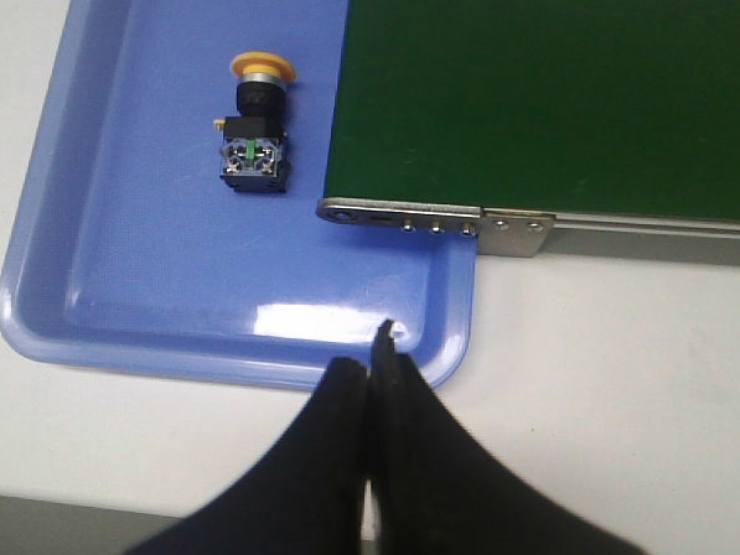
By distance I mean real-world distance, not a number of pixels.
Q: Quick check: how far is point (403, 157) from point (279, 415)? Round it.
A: 6 inches
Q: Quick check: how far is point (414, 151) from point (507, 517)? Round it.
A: 10 inches
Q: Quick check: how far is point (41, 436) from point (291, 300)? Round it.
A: 6 inches
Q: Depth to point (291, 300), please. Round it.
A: 14 inches
